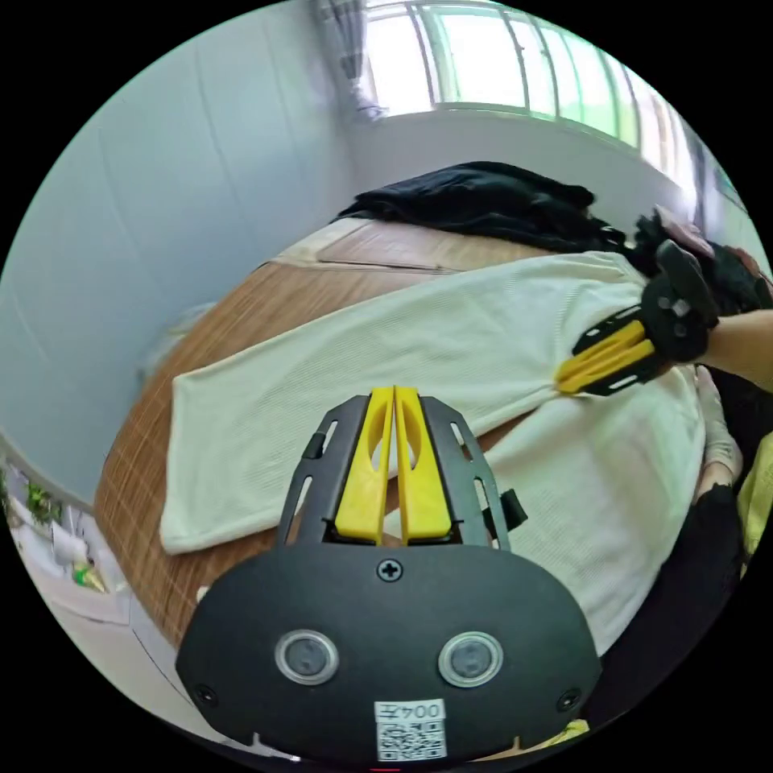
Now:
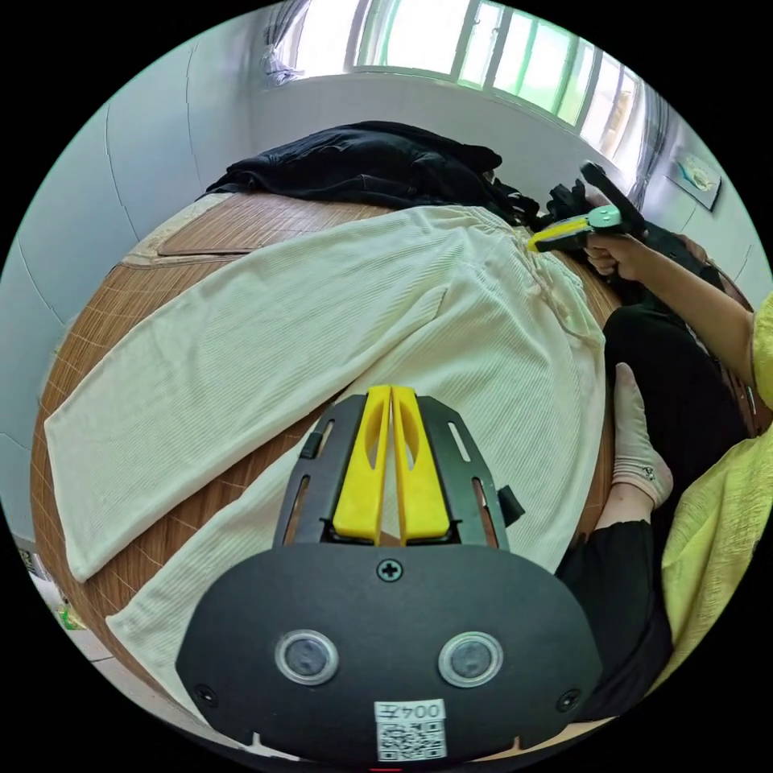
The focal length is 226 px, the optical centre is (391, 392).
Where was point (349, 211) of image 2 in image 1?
[490, 245]
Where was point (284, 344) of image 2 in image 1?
[503, 337]
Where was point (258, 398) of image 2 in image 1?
[497, 373]
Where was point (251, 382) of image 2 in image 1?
[486, 361]
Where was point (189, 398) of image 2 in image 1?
[422, 369]
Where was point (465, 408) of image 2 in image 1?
[632, 393]
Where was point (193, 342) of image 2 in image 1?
[411, 327]
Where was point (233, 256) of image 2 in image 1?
[410, 270]
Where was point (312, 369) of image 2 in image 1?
[533, 357]
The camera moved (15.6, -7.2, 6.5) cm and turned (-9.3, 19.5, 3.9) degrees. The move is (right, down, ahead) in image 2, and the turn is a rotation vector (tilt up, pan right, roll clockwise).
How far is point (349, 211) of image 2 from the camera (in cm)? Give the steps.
Same point in image 1: (490, 245)
Lens distortion: too large to triangulate
Estimated depth ≈ 40.2 cm
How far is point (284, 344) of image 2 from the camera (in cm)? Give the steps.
Same point in image 1: (503, 337)
Lens distortion: too large to triangulate
Estimated depth ≈ 22.1 cm
